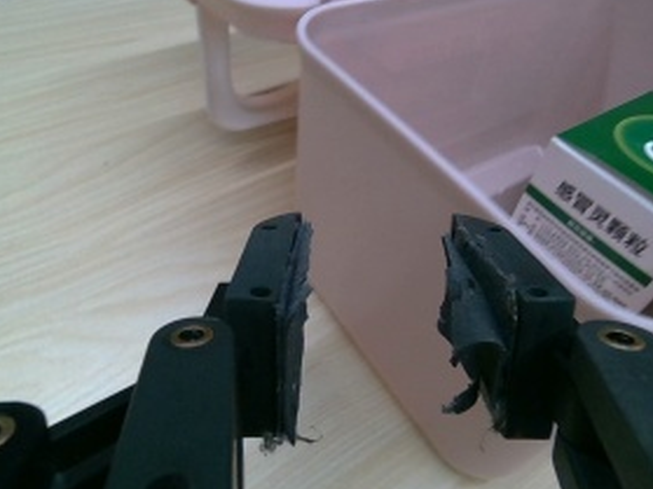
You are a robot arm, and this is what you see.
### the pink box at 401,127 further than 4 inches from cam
Yes

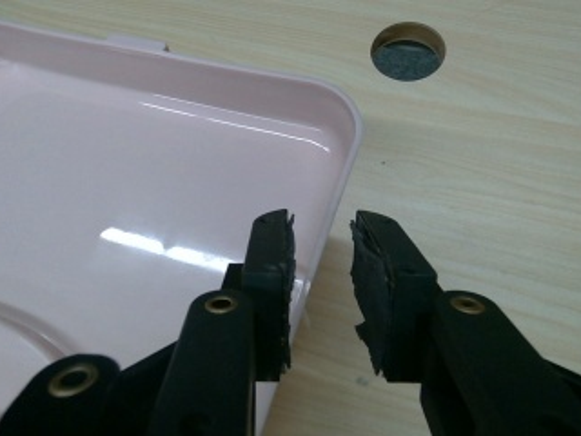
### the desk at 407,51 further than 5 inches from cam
Yes

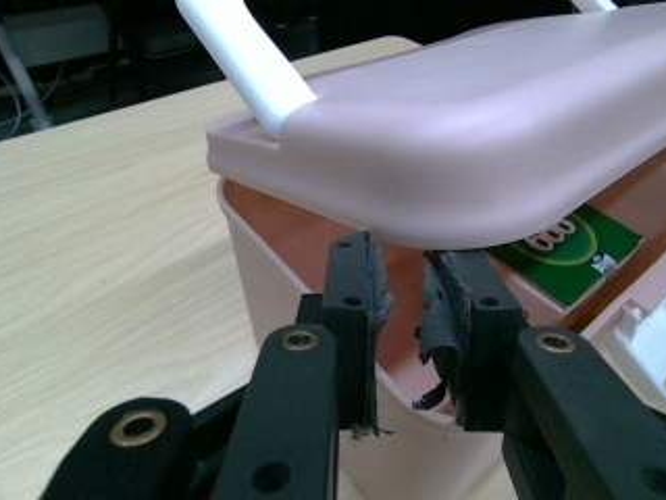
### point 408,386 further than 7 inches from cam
Yes

